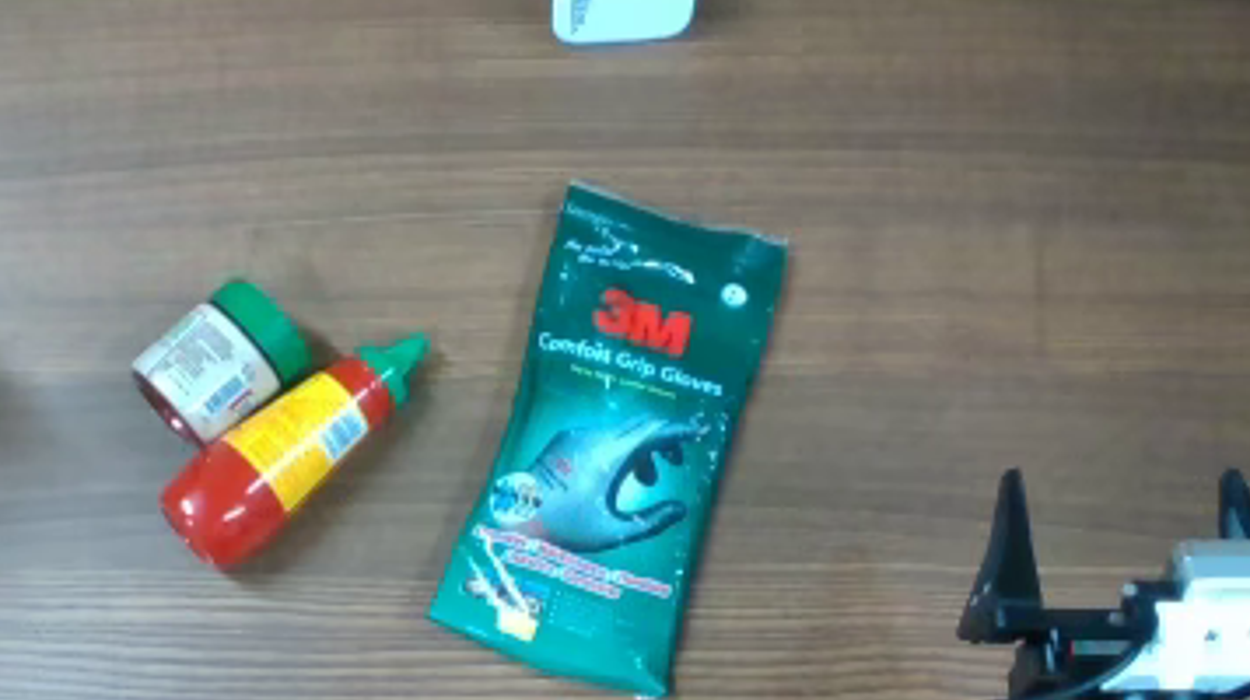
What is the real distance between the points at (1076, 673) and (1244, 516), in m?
0.11
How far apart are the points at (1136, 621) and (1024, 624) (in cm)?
4.5
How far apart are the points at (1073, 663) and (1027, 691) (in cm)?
4.8
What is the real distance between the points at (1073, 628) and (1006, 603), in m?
0.03
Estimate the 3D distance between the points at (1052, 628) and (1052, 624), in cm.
0.2
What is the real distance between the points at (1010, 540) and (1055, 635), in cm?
4.9
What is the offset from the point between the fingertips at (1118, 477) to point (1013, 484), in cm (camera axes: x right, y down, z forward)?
-5.2, 0.3, -0.8
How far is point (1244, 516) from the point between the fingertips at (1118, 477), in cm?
5.5
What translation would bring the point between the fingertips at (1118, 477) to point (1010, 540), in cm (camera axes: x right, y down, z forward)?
-6.1, 2.8, -3.0
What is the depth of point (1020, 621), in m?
0.69
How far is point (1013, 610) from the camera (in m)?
0.69
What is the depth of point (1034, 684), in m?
0.71
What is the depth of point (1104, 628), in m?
0.68
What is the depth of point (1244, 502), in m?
0.72
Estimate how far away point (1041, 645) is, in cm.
68.5
